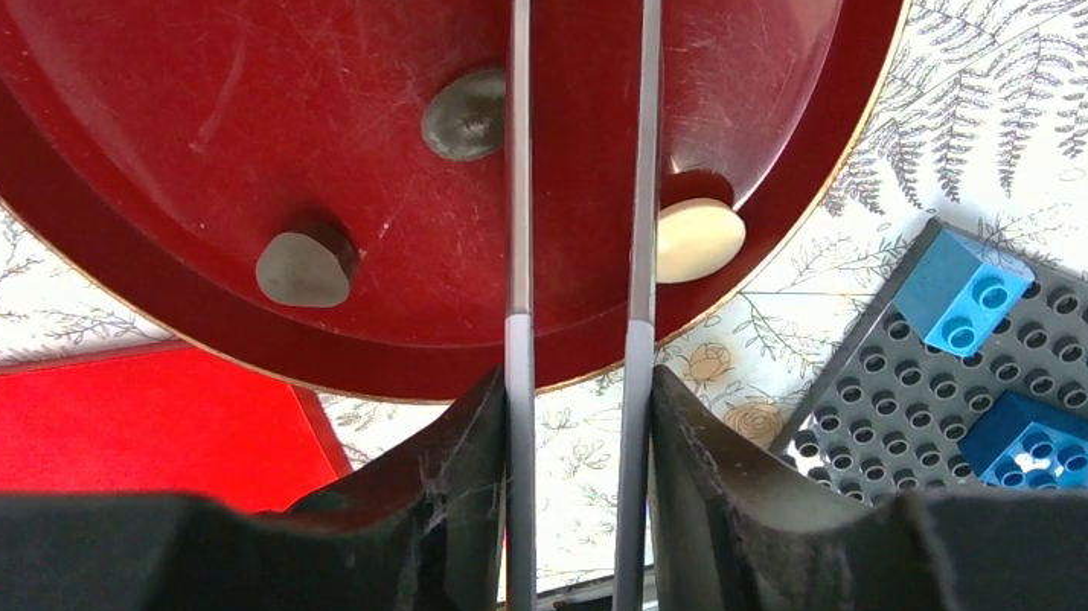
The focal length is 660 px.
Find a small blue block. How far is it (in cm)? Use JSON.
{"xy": [968, 281], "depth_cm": 20.6}
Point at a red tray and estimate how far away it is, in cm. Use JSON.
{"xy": [188, 72], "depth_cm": 21.8}
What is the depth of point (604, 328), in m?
0.253
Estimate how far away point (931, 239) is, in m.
0.233
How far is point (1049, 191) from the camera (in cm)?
22.8
